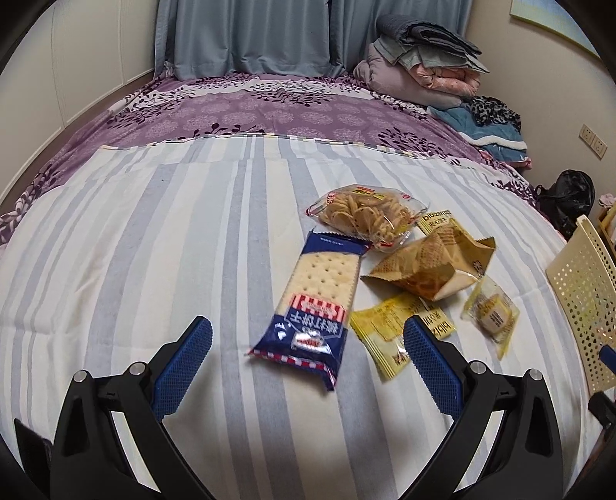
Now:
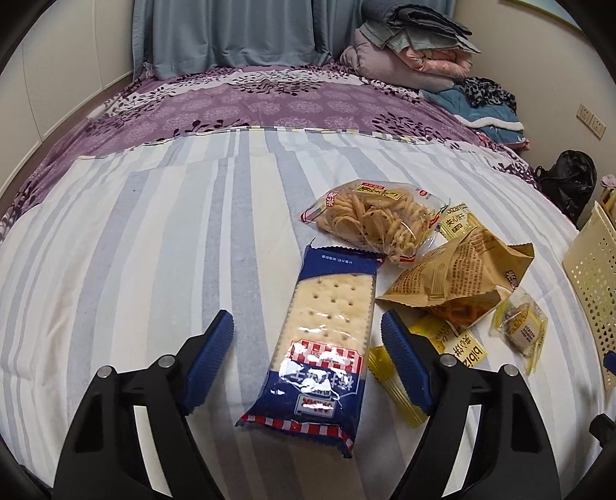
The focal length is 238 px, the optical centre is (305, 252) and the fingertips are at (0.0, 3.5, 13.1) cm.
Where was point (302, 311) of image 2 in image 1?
[302, 275]
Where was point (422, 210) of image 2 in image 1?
[403, 209]
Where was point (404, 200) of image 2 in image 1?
[390, 201]
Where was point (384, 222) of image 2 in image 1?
[371, 216]
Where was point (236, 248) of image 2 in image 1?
[252, 230]
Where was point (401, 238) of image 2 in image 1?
[384, 230]
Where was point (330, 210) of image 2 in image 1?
[329, 206]
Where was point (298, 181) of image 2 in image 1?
[306, 183]
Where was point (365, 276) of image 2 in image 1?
[352, 255]
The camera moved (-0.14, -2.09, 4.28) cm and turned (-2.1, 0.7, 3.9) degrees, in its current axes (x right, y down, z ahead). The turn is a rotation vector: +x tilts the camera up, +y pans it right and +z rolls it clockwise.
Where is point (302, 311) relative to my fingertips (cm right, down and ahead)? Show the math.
In image 1: (302, 275)
Lens distortion: small
With the camera's turn undone = (302, 275) rotated by (2.1, -0.7, -3.9) degrees = (300, 266)
Shift in y = 266 - 311 = -45 px
Pixels from centre = 266 - 252 = 14 px
Depth = (focal length × move down - pixels from centre × move ahead) / shift = (238 × (-2.09) - 14 × 4.28) / (-45) = (-497.42 - 59.92) / (-45) = -557.34 / (-45) = 12.4 cm
Right of the camera = (x - centre x) × depth / focal length = (302 - 305) × 12.4 / 238 = -0.2 cm
Down from the camera = (y - centre y) × depth / focal length = (311 - 252) × 12.4 / 238 = 3.1 cm
Offset = (right, down, depth) - fingertips = (-0.2, 3.1, 12.4) - (0.0, 3.5, 13.1) = (-0.2, -0.4, -0.7) cm
Between the fingers? yes
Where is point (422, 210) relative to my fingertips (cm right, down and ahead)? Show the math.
In image 1: (403, 209)
Lens distortion: too large to triangulate
Depth by eye ≈ 15.3 cm
Right of the camera ≈ 8.4 cm
Down from the camera ≈ -3.0 cm
Offset = (right, down, depth) - fingertips = (8.4, -3.0, 15.3) - (0.0, 3.5, 13.1) = (8.4, -6.5, 2.2) cm
Between the fingers? no
